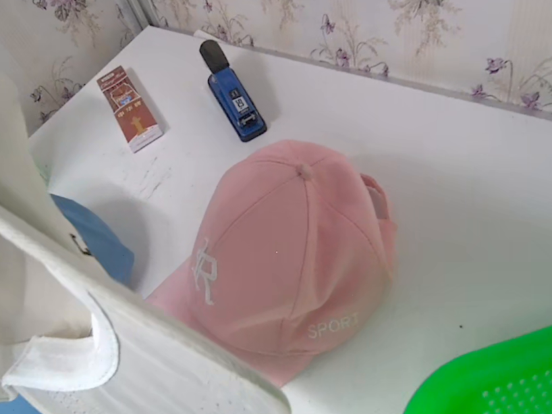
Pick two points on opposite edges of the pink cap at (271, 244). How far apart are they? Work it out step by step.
Real size ~ 16.0 cm
Edges: (209, 204), (373, 311)
Apparent size = sqrt((373 - 209)**2 + (311 - 204)**2) = 196 px
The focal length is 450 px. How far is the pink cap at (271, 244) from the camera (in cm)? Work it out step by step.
Distance = focal length * real size / apparent size = 450 * 16.0 / 196 = 36.7 cm
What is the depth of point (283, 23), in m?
0.663
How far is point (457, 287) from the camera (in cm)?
38.9
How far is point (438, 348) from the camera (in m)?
0.364
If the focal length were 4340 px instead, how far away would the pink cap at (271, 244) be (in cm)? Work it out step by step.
Distance = focal length * real size / apparent size = 4340 * 16.0 / 196 = 354.3 cm
